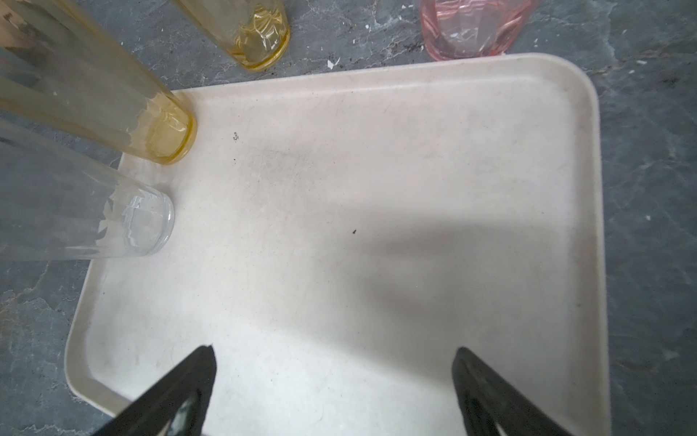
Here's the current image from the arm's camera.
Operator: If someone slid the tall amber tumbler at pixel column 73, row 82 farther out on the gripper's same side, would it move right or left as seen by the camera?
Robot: left
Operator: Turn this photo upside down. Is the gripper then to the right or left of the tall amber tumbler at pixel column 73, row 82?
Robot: left
